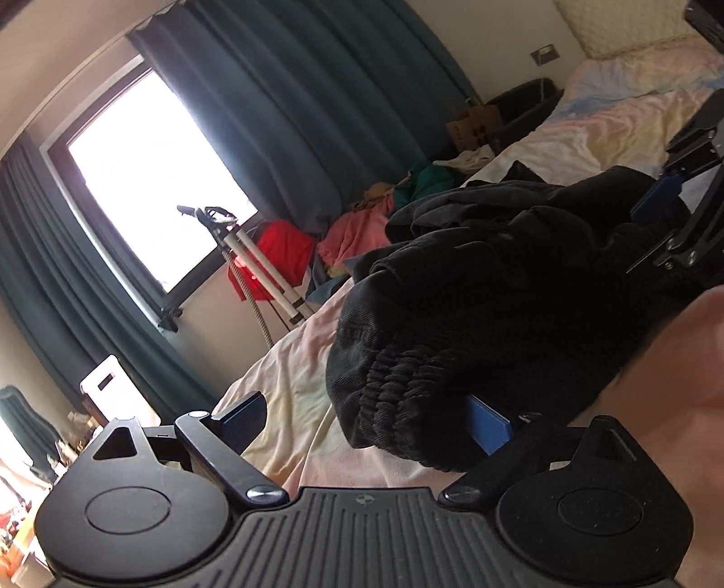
need distance the point at [160, 274] to the point at [194, 49]
A) 130 centimetres
B) 33 centimetres
C) 17 centimetres
D) 66 centimetres
A) 130 centimetres
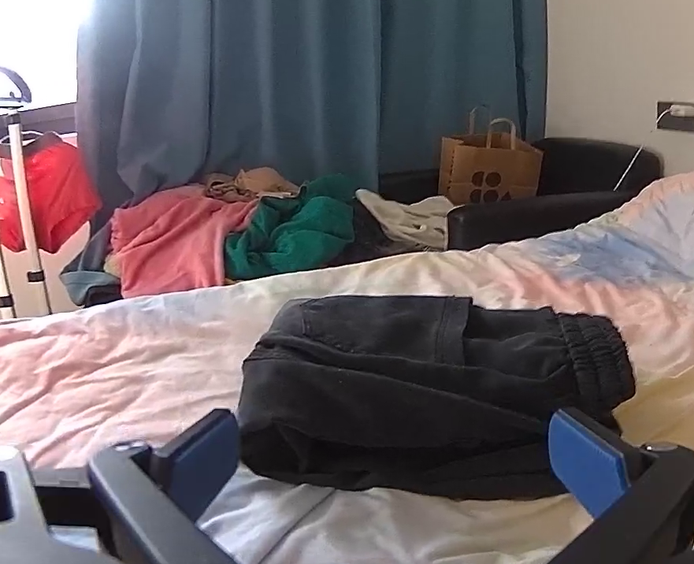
need distance the point at [363, 64] to the point at [290, 329]
A) 143 centimetres
B) 66 centimetres
A) 143 centimetres
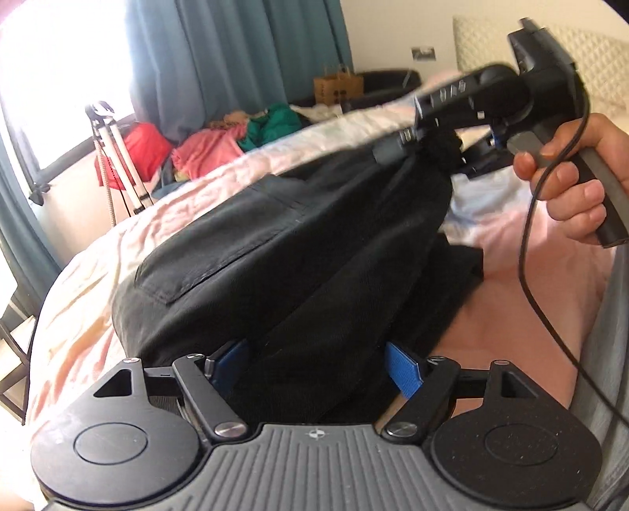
need distance the point at [230, 97] to the point at [562, 326]
A) 127 centimetres
B) 180 centimetres
C) 256 centimetres
B) 180 centimetres
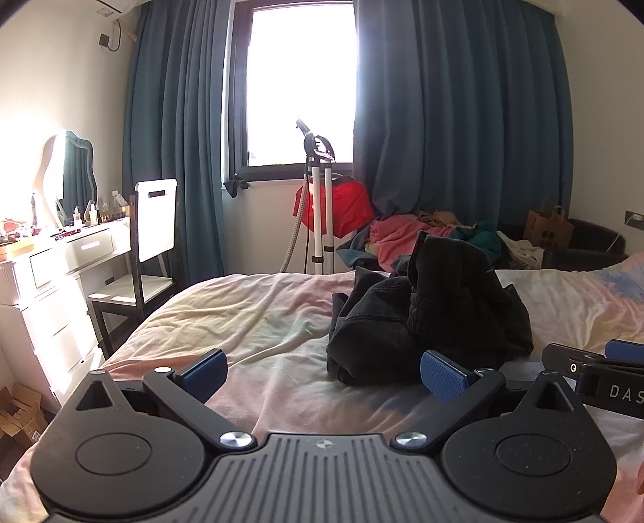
need distance the point at [219, 103] to the point at [269, 59]
A) 94 centimetres
B) 190 centimetres
C) 46 centimetres
C) 46 centimetres
